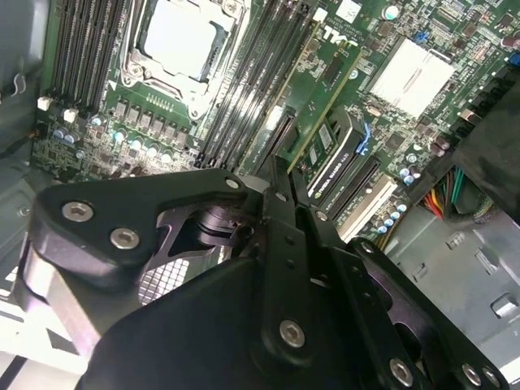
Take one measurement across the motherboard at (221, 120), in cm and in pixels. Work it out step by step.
Physical size ≈ 34.7 cm
Opposite edges: (37, 120), (470, 120)
Size in the image = 470 - 37 = 433 px
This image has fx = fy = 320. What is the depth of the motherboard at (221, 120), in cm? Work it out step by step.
Distance from the camera = focal length * physical size / size in the image = 320 * 34.7 / 433 = 25.6 cm
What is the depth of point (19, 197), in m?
0.23
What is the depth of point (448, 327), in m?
0.10
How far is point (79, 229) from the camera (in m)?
0.07
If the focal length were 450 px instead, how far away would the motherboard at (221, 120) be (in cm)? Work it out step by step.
Distance from the camera = focal length * physical size / size in the image = 450 * 34.7 / 433 = 36.1 cm
